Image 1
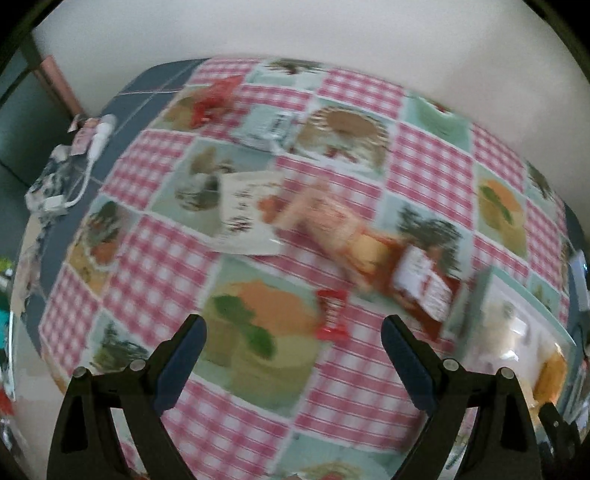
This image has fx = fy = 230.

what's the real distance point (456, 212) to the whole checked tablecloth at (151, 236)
13.4 inches
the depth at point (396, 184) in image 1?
9.0 inches
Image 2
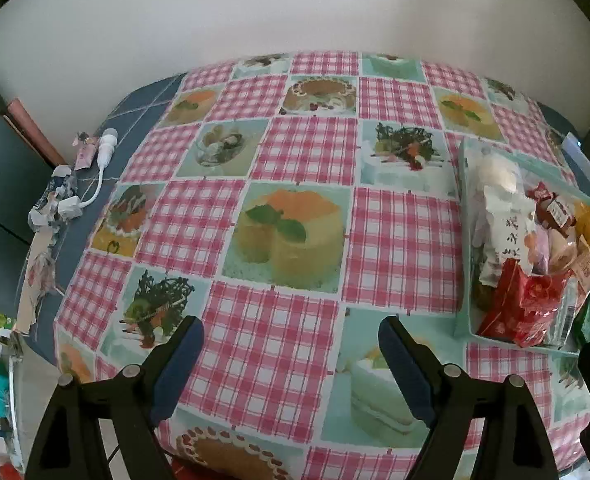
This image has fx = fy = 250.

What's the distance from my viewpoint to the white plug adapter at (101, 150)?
14.4 inches
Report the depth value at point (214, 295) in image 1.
7.5 inches
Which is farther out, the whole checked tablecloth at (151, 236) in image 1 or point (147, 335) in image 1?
the whole checked tablecloth at (151, 236) in image 1
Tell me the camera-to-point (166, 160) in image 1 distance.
10.1 inches
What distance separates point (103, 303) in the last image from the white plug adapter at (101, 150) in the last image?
12.6 inches
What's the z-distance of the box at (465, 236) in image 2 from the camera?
7.7 inches
